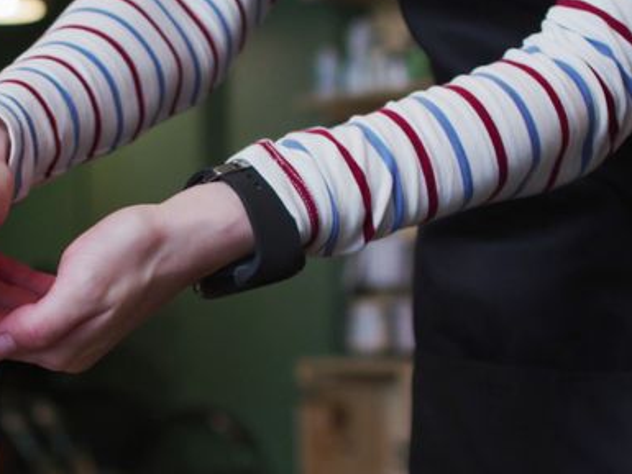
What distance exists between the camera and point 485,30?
1116 millimetres

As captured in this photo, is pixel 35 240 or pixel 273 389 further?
pixel 35 240

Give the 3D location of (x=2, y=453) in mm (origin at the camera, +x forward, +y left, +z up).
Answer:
(5616, 951, -660)

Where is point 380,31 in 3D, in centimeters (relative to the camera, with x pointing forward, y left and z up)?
(502, -17, 54)

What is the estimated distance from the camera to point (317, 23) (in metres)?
5.85

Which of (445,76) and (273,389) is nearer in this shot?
(445,76)

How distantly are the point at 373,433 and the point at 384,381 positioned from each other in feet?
0.45

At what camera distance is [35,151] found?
0.94 m

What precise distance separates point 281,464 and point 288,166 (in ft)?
17.5

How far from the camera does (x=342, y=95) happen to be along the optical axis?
4.99m

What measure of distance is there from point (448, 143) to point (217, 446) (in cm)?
555

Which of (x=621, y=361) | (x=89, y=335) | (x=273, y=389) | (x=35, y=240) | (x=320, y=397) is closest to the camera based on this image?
(x=89, y=335)

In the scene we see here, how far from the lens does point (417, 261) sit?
44.3 inches

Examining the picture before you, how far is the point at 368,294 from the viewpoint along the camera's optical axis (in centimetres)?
503

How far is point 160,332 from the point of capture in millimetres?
6713

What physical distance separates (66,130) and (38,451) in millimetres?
4683

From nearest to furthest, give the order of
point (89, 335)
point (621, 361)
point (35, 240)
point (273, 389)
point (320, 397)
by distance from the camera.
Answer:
point (89, 335), point (621, 361), point (320, 397), point (273, 389), point (35, 240)

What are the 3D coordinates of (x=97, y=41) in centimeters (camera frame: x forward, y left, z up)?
(102, 12, 11)

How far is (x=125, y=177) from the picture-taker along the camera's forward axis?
6.92m

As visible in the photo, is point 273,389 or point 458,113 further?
point 273,389

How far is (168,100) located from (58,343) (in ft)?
1.07

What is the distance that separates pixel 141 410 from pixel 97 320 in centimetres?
574

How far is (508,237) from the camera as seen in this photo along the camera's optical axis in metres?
1.07
